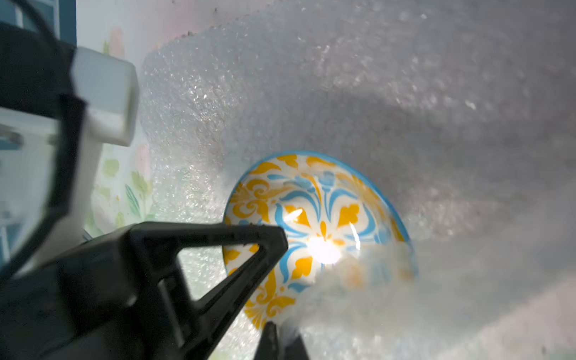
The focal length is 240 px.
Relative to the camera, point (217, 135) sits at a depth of 229 mm.
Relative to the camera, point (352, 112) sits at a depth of 170 mm.
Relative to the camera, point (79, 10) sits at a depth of 326 mm.
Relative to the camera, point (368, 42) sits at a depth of 161 mm.
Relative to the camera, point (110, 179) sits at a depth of 339 mm.
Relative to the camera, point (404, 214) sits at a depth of 161 mm.
